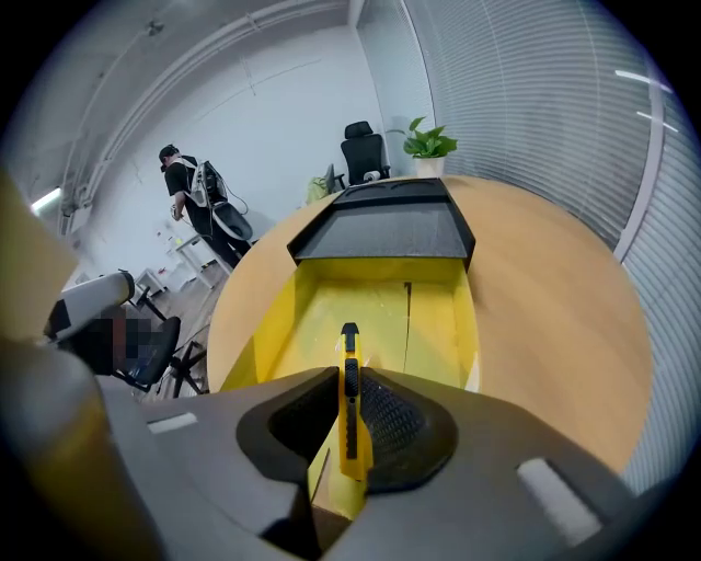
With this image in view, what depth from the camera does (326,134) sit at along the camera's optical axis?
1.66 m

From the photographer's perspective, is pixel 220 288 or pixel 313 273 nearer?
pixel 313 273

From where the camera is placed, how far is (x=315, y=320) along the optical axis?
19.7 centimetres

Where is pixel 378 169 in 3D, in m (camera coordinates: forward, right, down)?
(1.801, 0.342, -1.401)

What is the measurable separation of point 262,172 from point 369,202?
2.49 meters

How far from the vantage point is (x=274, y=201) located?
219.7 cm

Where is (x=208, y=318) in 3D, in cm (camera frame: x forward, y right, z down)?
(149.8, -159.1, 40.2)

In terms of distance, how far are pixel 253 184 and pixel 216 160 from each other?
68.8cm

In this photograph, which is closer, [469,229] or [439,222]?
[469,229]

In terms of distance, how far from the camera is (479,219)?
0.956 ft

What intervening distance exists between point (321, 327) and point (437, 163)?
23.07 inches

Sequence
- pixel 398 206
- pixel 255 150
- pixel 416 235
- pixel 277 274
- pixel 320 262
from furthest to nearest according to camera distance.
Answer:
1. pixel 255 150
2. pixel 277 274
3. pixel 398 206
4. pixel 320 262
5. pixel 416 235

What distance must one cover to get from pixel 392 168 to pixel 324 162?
892mm

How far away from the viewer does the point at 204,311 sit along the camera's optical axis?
64.19 inches

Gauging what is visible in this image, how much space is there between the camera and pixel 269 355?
163mm

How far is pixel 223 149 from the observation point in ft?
5.12

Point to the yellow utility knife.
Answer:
[351, 405]

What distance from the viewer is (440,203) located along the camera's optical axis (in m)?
0.22

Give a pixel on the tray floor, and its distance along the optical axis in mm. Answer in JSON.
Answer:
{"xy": [439, 319], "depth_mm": 160}
